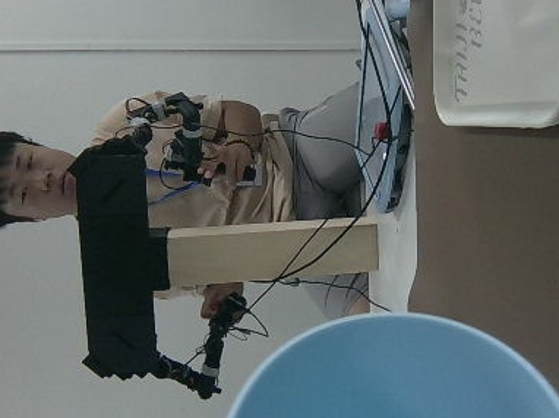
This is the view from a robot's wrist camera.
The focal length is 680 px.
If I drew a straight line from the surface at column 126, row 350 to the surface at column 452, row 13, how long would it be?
94.7 cm
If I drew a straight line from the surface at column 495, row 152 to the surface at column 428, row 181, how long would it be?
16.1 cm
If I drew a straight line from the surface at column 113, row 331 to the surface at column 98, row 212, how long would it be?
21.8 cm
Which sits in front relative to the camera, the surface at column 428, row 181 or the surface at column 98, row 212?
The surface at column 428, row 181
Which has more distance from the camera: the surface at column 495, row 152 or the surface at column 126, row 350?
The surface at column 126, row 350
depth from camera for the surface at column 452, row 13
54.2 cm
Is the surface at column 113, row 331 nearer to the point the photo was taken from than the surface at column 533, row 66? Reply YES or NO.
NO
